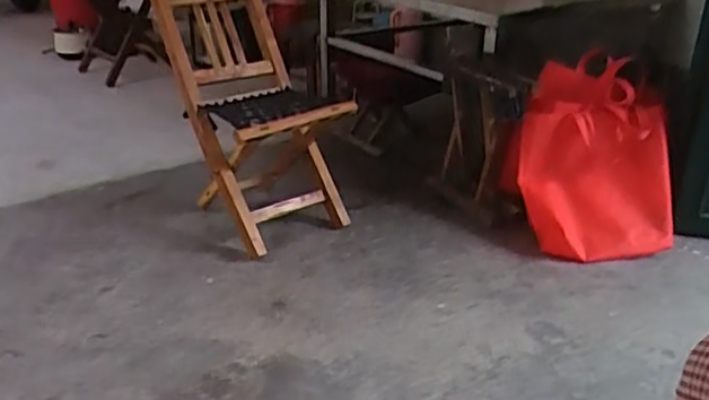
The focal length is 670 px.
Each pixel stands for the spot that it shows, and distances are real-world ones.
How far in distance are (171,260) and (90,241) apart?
212 millimetres

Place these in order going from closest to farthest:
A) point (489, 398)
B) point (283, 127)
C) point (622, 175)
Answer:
point (489, 398)
point (283, 127)
point (622, 175)

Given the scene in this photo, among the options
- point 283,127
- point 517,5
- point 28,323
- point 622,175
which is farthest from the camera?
point 517,5

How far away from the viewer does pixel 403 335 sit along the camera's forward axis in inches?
49.96

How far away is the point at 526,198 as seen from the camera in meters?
1.669

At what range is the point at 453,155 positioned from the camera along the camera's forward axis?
186.8 cm

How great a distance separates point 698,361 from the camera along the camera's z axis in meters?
0.586

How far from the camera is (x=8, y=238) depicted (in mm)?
1498

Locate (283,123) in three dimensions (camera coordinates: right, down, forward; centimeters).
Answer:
(-15.1, -16.4, 143.6)

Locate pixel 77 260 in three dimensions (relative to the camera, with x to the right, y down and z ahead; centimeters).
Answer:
(-61.1, 13.3, 147.5)

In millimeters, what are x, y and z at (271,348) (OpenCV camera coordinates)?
(-151, 271, 1220)

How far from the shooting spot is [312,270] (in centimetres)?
148.7

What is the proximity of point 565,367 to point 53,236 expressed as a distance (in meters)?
1.151

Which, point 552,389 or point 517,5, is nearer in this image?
point 552,389

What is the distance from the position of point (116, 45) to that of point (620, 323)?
2.177m

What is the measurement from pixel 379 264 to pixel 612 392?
56.2 cm

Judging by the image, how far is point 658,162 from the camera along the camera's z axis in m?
1.586

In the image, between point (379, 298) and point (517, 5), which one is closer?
point (379, 298)

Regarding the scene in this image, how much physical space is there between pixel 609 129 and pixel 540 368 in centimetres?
68.9

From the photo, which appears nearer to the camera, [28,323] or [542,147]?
[28,323]

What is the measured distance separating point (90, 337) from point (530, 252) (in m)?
0.975

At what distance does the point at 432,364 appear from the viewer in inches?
47.16

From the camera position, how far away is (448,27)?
280.4cm
